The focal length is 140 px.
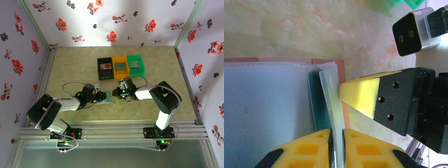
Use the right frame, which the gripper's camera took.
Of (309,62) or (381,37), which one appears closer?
(309,62)

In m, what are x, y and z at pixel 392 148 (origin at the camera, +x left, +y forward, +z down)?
(-0.027, 0.064, 0.031)

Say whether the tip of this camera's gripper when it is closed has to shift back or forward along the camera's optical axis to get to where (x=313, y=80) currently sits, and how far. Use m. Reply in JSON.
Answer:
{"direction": "forward", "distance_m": 0.026}

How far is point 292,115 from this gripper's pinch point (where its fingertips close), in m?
0.036

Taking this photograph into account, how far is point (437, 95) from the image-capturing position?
0.404ft

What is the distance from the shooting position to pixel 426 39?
13.4 cm

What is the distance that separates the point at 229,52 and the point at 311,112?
0.071 meters

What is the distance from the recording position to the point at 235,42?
8.3 cm

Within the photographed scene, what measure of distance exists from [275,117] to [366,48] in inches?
6.21

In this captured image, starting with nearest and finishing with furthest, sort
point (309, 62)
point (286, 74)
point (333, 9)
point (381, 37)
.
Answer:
1. point (286, 74)
2. point (309, 62)
3. point (333, 9)
4. point (381, 37)

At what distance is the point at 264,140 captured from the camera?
8.9 centimetres

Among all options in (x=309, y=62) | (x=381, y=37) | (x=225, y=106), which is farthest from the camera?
(x=381, y=37)

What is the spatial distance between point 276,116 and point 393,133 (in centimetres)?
26.9

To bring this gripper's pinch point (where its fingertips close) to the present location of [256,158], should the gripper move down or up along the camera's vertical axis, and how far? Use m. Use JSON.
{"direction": "down", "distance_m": 0.018}

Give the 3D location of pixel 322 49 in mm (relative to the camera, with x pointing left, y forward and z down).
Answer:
(13, 138, -34)

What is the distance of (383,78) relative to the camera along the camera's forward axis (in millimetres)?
115

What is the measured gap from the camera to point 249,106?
8.2 cm

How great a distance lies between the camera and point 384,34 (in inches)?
9.91

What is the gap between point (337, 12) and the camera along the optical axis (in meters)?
0.154

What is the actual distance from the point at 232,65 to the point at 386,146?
9.7 centimetres

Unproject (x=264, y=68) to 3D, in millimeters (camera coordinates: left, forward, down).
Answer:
(48, 91, -11)

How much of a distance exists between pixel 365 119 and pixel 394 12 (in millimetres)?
237

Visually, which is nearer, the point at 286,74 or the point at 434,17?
the point at 286,74

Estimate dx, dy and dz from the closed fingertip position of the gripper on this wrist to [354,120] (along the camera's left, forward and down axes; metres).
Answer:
(-0.023, 0.085, 0.018)

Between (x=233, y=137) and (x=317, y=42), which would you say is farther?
(x=317, y=42)

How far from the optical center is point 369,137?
76 mm
